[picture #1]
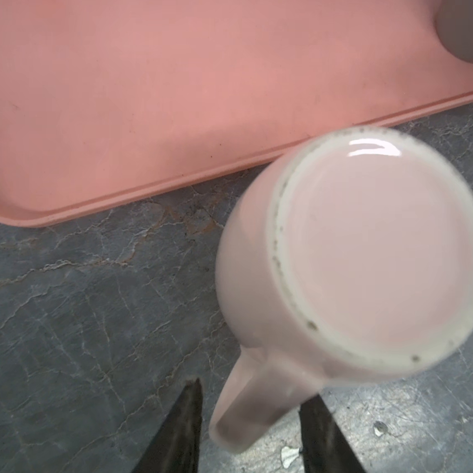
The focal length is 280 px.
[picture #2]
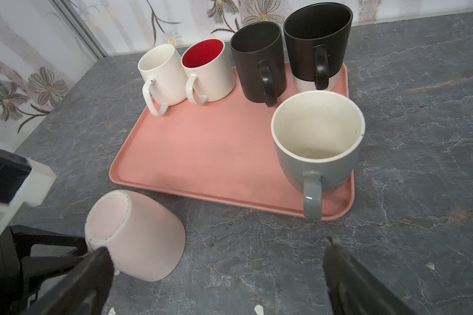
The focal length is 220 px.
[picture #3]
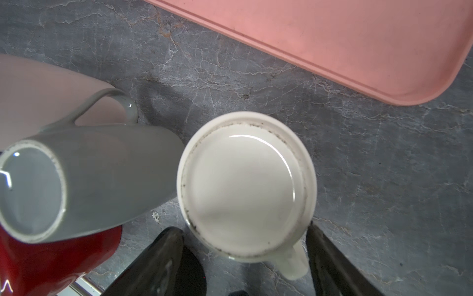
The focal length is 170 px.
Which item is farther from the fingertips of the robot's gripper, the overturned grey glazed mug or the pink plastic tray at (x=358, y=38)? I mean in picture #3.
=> the pink plastic tray
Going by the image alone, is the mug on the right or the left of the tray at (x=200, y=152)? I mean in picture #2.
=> right
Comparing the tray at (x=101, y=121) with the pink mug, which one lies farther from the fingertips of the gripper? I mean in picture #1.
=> the tray
